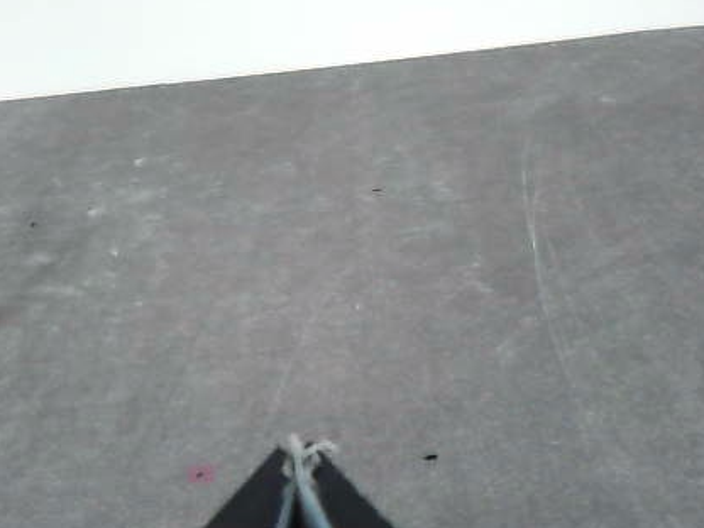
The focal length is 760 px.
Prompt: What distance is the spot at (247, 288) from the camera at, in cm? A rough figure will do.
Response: 40 cm

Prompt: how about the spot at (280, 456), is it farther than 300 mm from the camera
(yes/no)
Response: No

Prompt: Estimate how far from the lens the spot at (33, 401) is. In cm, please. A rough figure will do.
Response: 33 cm

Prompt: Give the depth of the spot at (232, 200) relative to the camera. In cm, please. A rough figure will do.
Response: 50 cm

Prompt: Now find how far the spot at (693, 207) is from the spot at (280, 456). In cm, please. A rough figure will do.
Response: 39 cm

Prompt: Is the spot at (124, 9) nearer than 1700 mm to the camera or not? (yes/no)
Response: Yes

